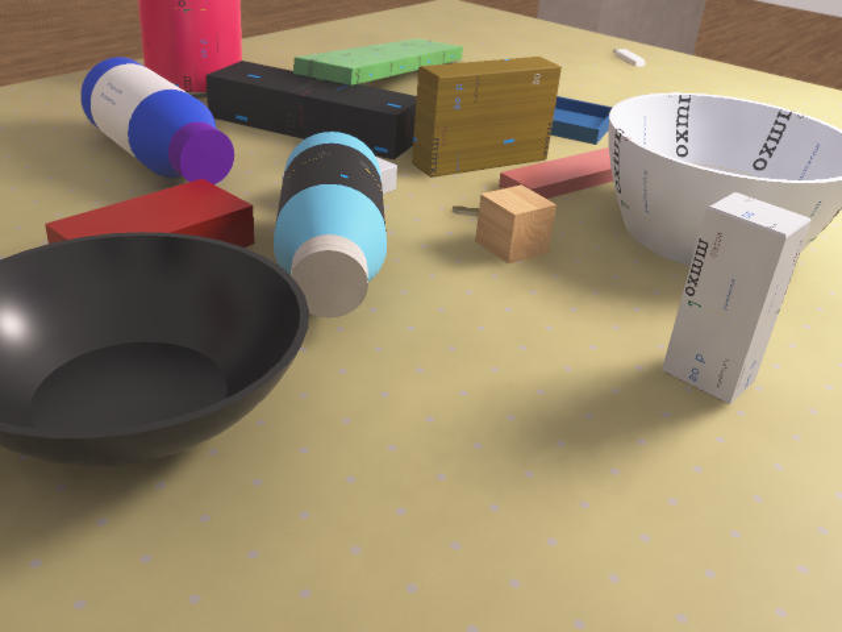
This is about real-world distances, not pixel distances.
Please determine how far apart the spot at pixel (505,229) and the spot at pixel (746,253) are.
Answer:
128 millimetres
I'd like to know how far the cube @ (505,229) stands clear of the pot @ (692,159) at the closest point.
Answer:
39 millimetres
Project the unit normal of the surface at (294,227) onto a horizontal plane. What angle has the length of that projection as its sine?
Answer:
55°
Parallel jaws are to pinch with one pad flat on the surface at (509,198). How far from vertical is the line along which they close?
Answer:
0°
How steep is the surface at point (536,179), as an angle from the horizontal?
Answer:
1°
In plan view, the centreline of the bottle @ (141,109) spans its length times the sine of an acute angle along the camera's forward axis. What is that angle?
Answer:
51°
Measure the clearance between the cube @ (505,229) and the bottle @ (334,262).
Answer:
47 millimetres
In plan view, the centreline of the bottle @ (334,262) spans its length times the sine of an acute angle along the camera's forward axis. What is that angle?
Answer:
86°
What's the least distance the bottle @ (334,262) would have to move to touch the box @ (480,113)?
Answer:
69 millimetres
